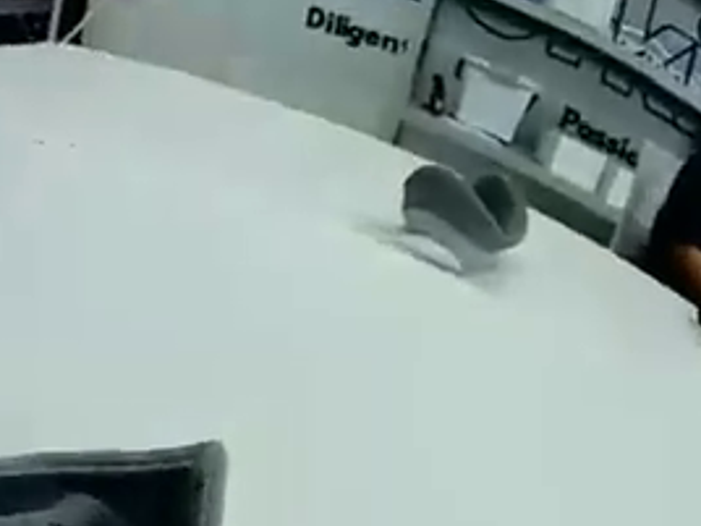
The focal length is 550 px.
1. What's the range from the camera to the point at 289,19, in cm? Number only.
249.3
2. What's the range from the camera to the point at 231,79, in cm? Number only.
262.6
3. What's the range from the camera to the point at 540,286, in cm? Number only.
61.4
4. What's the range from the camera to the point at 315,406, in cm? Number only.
28.6
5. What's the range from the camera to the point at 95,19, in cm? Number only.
243.9
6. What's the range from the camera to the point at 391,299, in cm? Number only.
43.2
